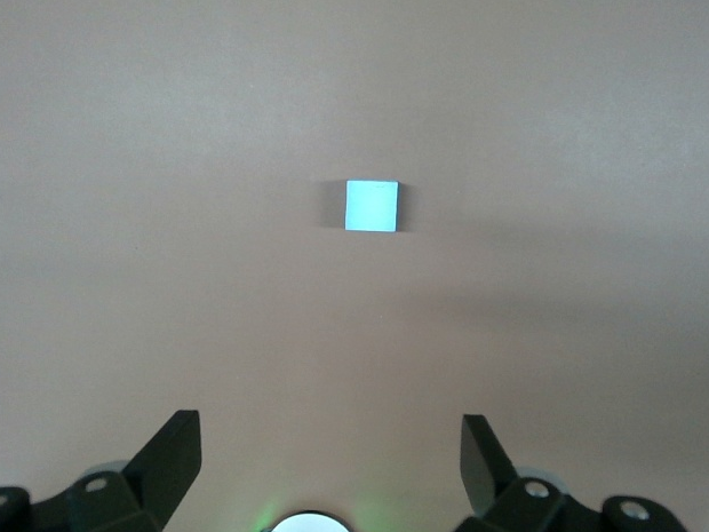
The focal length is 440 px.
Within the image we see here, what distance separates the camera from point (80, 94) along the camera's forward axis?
0.579 metres

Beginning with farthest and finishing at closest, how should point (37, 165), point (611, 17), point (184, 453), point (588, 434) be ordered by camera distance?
1. point (588, 434)
2. point (37, 165)
3. point (611, 17)
4. point (184, 453)

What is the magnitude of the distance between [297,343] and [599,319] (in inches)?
16.84

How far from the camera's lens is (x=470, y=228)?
0.594 m

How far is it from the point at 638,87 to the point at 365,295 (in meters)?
0.438

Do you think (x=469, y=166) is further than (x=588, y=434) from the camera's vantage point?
No

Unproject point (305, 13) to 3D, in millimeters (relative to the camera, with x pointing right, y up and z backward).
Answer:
(-60, 312, -549)

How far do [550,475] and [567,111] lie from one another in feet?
1.718

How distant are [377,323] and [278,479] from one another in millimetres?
302

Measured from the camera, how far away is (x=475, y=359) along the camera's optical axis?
63.2cm

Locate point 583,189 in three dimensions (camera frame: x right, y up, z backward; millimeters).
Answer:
(302, 101, -578)

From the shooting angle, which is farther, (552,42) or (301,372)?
(301,372)

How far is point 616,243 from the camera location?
1.939 ft

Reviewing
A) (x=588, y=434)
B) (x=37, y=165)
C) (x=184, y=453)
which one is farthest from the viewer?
(x=588, y=434)

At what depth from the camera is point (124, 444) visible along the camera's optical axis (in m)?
0.683

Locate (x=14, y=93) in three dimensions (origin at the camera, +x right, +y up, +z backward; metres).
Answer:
(-0.444, 0.225, -0.583)

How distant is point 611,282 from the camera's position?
602 millimetres

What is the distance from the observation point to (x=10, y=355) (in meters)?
0.659

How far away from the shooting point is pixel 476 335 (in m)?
0.625

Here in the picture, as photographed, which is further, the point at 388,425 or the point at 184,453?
the point at 388,425

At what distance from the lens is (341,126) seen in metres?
0.575

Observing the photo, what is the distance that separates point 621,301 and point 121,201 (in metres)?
0.702

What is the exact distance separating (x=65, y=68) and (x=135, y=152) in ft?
0.435
